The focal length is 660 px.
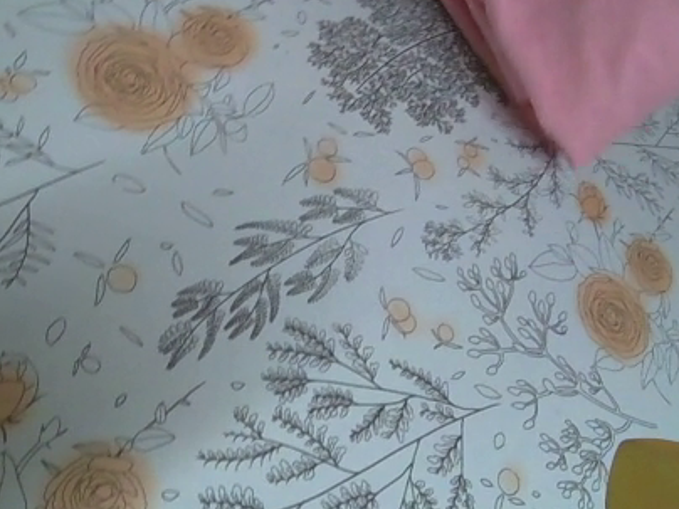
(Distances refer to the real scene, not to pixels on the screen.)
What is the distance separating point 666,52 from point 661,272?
0.333ft

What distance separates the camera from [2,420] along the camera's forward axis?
168mm

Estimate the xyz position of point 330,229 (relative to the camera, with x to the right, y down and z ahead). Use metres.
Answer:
(-0.004, -0.009, 0.241)

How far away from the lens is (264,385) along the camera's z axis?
20.6 cm

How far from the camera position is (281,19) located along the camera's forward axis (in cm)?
27.2

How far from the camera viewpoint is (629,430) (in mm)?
268

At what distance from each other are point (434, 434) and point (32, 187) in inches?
6.09

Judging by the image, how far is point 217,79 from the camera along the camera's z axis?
24.4 cm

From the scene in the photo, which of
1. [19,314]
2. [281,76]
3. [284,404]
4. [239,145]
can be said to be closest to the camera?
[19,314]

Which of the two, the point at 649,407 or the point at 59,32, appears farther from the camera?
the point at 649,407

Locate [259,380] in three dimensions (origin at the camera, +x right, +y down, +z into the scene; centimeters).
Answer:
(-2.5, 4.0, 20.6)

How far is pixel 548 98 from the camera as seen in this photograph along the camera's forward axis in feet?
0.936

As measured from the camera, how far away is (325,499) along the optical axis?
20.1 cm

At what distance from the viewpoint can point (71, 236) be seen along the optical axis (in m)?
0.196

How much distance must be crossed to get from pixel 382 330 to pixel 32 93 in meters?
0.144

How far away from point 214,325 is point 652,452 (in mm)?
141

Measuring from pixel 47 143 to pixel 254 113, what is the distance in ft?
0.255

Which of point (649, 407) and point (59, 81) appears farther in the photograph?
point (649, 407)

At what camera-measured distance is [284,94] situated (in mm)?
257

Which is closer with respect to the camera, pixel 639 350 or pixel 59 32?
pixel 59 32

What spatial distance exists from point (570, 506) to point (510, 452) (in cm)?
2.9

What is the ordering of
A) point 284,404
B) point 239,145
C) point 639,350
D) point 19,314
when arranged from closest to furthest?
point 19,314
point 284,404
point 239,145
point 639,350

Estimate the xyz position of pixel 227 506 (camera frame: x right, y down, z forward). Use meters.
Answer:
(-0.032, 0.072, 0.186)
